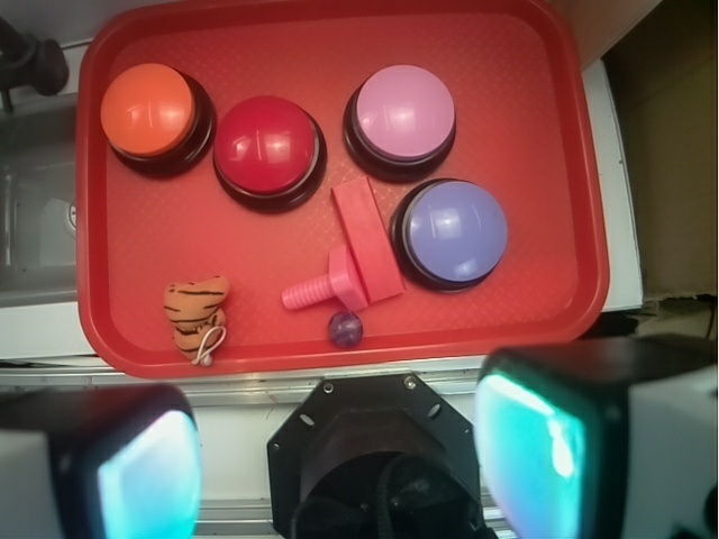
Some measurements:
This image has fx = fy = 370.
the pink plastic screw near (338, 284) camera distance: 24.4cm
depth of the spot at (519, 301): 28.8cm
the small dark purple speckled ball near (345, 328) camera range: 26.3cm
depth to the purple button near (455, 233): 25.4cm
